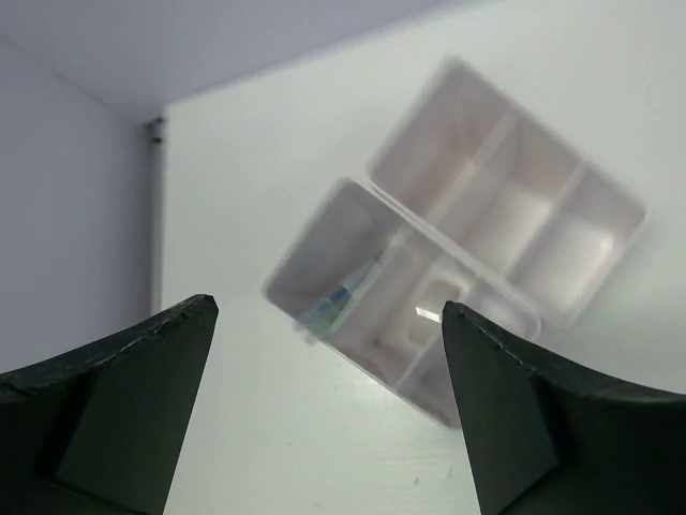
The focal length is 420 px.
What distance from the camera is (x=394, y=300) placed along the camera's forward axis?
1.131 feet

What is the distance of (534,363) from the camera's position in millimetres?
88

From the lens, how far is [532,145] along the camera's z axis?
282 millimetres

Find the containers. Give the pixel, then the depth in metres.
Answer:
[557, 247], 0.333 metres

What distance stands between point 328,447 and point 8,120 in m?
0.425

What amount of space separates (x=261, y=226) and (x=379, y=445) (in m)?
0.238

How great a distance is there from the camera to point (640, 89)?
1.107 feet

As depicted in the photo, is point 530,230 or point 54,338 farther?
point 54,338

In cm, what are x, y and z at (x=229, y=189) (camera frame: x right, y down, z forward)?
(-12.4, -7.9, 46.1)

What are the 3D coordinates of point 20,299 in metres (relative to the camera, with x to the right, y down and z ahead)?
(-0.289, 0.035, 0.373)

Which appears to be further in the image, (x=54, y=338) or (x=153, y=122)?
(x=153, y=122)

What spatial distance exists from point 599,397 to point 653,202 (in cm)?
33.0

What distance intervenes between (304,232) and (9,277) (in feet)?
0.959

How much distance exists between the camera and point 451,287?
0.354 m

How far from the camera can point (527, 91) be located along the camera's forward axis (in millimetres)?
369

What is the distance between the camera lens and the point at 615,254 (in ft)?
1.032

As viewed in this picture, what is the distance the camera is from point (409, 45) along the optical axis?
0.421m

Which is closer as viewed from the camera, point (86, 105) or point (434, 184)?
point (434, 184)
